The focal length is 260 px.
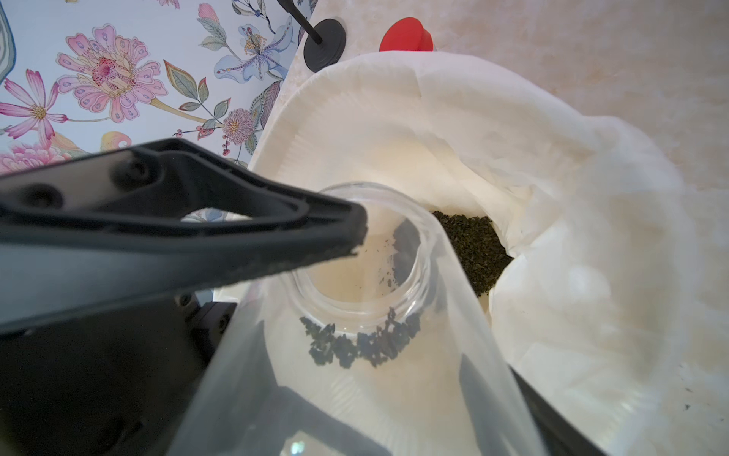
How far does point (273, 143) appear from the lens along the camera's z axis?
209mm

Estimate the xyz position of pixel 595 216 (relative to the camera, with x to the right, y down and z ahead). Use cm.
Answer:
(11.2, -0.1, 11.8)

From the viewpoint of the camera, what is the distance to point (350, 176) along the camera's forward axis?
0.27m

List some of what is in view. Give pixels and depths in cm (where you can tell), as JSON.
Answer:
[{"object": "red cap", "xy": [406, 35], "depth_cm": 34.0}, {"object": "clear jar", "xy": [367, 347]}]

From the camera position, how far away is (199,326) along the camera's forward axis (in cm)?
9.6

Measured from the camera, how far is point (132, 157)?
0.07 meters

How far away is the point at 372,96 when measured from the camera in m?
0.19

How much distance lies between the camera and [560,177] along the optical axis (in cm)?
13.1

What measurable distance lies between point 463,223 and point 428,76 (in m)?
0.27

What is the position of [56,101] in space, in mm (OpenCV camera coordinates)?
(-521, -189, 440)

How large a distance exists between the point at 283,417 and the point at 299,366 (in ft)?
0.06

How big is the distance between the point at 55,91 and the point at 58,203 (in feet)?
2.04

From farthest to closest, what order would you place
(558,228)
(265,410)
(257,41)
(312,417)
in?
(257,41) → (558,228) → (312,417) → (265,410)

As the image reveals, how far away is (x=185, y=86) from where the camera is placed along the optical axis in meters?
0.57

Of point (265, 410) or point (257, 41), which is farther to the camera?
point (257, 41)

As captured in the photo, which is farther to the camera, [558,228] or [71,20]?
[71,20]

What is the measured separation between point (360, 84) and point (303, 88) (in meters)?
0.04

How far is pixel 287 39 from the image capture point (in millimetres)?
673
